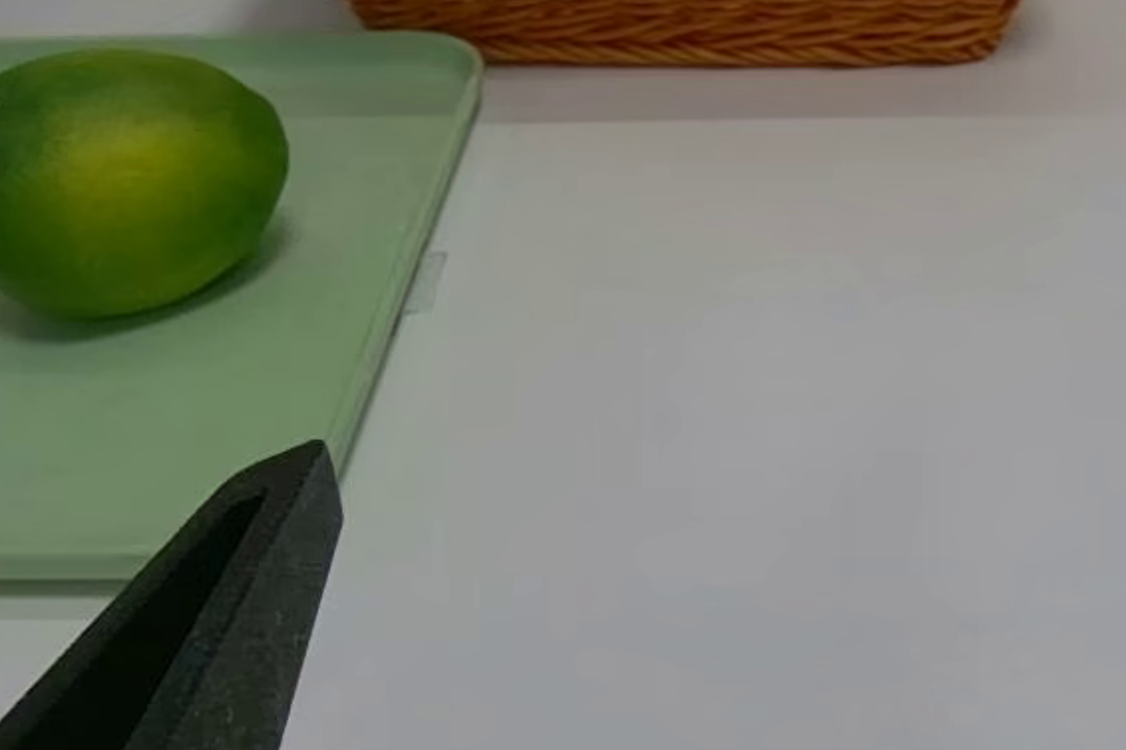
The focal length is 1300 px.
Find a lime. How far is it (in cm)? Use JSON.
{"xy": [108, 148], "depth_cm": 29.9}
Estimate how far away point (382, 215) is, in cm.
37.5
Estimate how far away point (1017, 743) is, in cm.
23.4
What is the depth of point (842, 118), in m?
0.421
